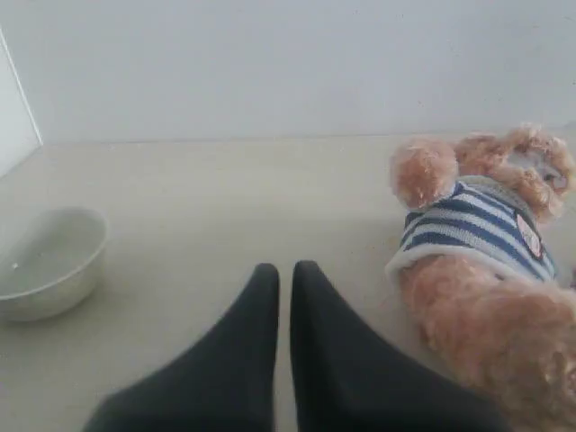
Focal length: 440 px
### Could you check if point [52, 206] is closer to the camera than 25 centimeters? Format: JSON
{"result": false}

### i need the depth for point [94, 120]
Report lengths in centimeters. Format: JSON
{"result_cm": 68.3}

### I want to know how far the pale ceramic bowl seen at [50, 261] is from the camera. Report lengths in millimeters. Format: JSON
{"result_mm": 431}

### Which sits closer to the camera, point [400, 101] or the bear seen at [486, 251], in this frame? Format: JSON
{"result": "bear seen at [486, 251]"}

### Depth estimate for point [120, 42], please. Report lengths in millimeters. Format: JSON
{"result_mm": 613}

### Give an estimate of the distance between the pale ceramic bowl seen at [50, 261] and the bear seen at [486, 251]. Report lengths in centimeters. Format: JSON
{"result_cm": 38.5}

